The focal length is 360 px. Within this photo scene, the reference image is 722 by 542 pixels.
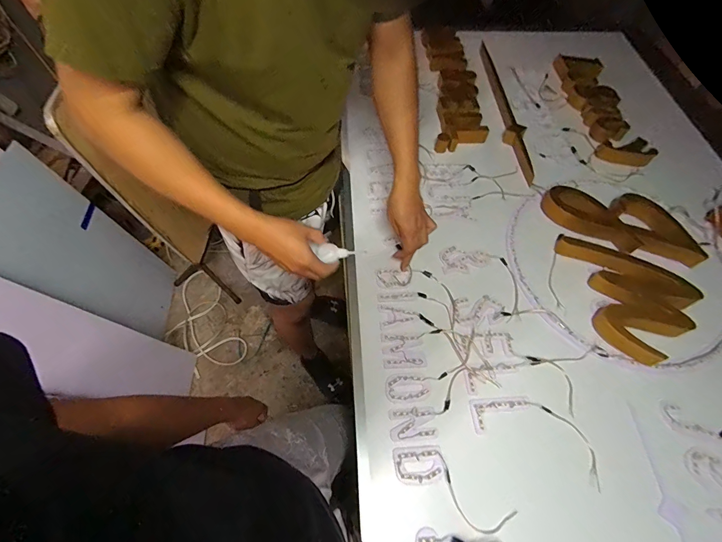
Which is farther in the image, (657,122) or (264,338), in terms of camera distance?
(264,338)

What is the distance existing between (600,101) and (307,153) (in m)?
0.96

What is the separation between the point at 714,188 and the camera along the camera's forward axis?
92.4cm

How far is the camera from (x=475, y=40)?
3.880ft

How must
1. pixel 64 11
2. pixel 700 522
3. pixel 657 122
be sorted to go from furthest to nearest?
pixel 657 122 → pixel 700 522 → pixel 64 11

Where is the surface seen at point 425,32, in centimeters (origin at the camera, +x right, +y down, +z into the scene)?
(21.1, -77.8, 116.7)

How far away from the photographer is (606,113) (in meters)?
1.03

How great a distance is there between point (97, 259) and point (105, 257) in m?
0.03

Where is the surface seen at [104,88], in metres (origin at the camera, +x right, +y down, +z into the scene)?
(-0.288, -0.205, 0.402)

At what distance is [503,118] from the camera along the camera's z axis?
1026mm

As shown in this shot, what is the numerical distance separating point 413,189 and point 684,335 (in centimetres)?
62.5

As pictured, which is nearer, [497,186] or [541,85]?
[497,186]

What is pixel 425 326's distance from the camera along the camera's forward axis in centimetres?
70.9

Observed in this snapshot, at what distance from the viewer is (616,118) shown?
3.336ft

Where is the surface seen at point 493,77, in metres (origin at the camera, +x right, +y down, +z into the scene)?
(0.414, -0.602, 1.113)

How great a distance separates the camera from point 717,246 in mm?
843

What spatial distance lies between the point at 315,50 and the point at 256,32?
92mm

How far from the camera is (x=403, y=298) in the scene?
0.74 m

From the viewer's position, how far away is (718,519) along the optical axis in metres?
0.58

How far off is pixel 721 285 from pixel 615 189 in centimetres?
31.7

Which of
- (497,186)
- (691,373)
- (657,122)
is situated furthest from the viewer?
(657,122)

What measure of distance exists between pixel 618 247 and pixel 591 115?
0.48 m

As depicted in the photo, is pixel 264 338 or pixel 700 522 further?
pixel 264 338
